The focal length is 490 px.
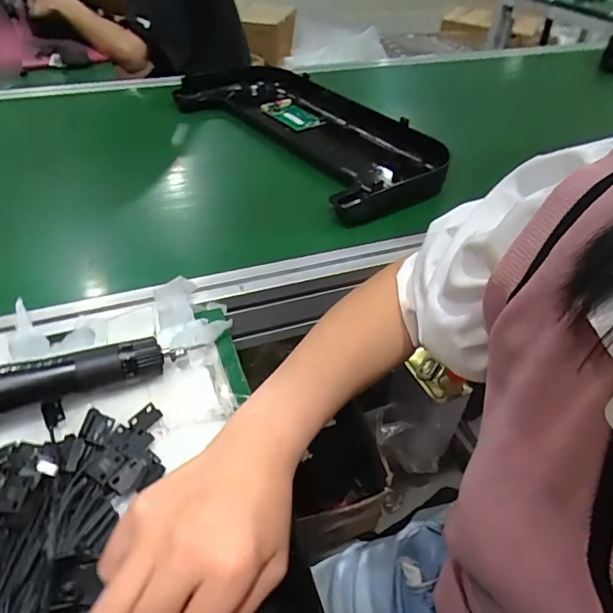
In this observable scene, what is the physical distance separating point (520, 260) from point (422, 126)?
2.914 ft

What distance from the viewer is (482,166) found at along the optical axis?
119.2 centimetres

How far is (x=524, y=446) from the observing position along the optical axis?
0.25 m

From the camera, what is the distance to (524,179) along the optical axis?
0.976 feet

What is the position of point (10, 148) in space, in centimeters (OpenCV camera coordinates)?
(-59.3, -31.7, 98.5)

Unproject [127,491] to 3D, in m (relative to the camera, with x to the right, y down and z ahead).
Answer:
(-0.118, 0.122, 0.325)

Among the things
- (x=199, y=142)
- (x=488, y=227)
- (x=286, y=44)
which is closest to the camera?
(x=488, y=227)

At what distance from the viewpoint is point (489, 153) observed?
117.9cm

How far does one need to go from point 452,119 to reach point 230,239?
1.987 feet

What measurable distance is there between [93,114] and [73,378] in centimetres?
70.9

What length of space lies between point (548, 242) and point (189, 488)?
0.22 m

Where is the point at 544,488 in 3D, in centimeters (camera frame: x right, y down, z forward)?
(11.2, 8.6, 23.2)

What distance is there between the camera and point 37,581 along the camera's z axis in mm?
273

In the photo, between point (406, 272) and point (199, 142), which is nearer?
point (406, 272)

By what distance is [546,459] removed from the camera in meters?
0.23

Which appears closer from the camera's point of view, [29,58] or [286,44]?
[29,58]

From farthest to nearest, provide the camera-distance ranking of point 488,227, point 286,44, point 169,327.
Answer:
point 286,44
point 169,327
point 488,227

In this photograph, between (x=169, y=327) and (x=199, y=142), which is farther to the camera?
(x=199, y=142)

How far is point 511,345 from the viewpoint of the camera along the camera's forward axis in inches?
10.31

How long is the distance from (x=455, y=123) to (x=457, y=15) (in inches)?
64.01

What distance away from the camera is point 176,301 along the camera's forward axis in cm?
46.9

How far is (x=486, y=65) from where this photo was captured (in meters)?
1.05

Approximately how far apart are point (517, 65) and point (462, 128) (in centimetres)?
17.0
